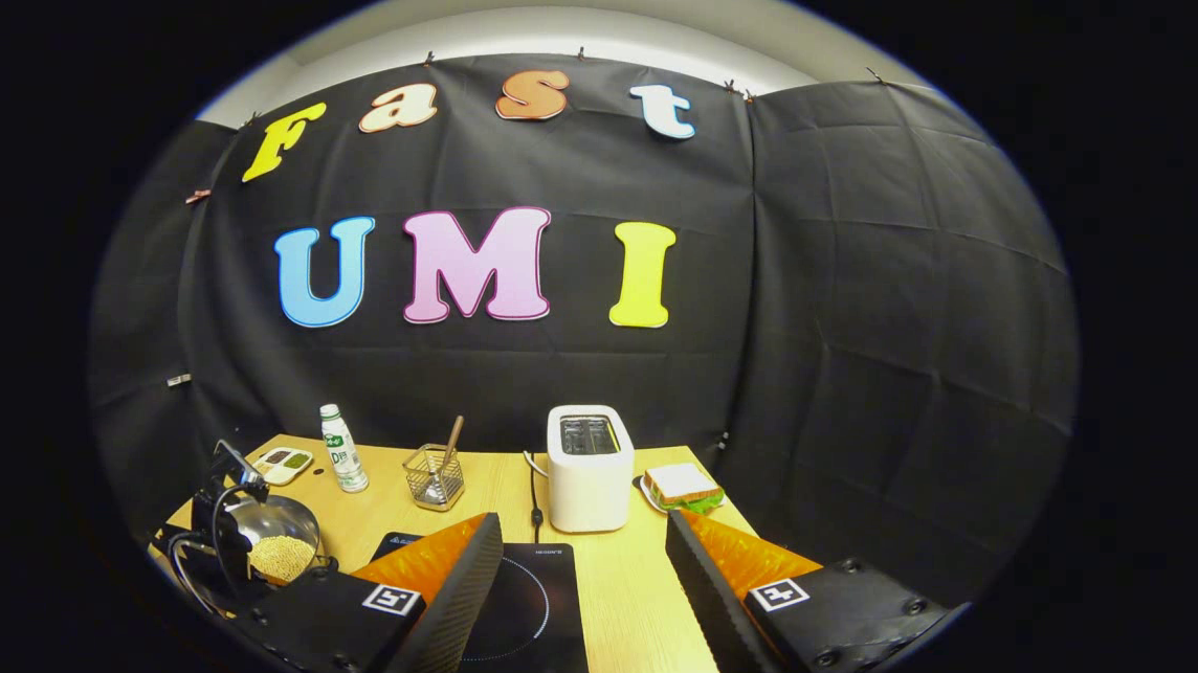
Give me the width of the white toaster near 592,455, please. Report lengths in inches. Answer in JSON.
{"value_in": 5}
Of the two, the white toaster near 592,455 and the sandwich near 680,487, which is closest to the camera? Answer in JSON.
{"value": "white toaster"}
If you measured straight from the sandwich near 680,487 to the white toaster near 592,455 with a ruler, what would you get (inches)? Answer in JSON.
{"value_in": 8}
